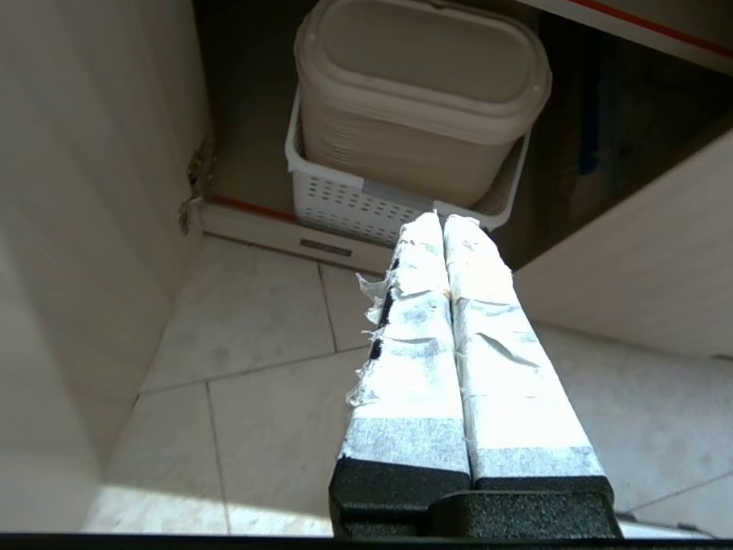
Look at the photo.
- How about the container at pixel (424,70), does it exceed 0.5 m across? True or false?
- False
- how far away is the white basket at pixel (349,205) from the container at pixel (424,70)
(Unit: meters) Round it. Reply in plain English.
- The 3D distance between the container at pixel (424,70) and the white basket at pixel (349,205) comes to 0.21 m.
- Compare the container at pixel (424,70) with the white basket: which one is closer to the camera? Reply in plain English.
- Depth-wise, of the container at pixel (424,70) and the white basket, the nearer is the container.
